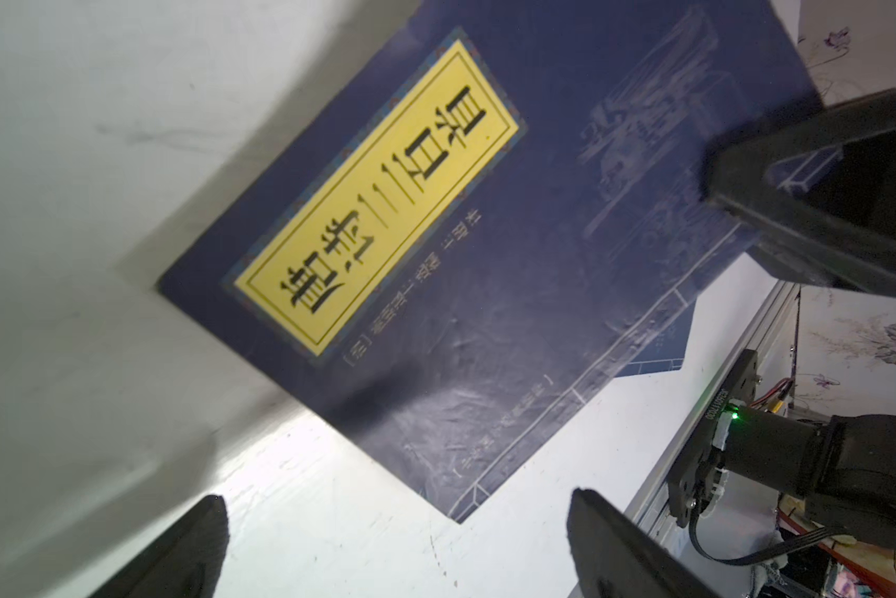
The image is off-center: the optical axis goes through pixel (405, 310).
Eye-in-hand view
> Express the yellow label's location in a fingertip-centered frame whose axes match the camera (x right, y down, z forward). Units: inches.
(-0.8, -2.6, 0.1)
> Measured from the gripper fingertips, where does the navy book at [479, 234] sit? Use inches and the camera axes x right, y down, z forward, and give x, y, z.
(0.9, -2.9, 0.6)
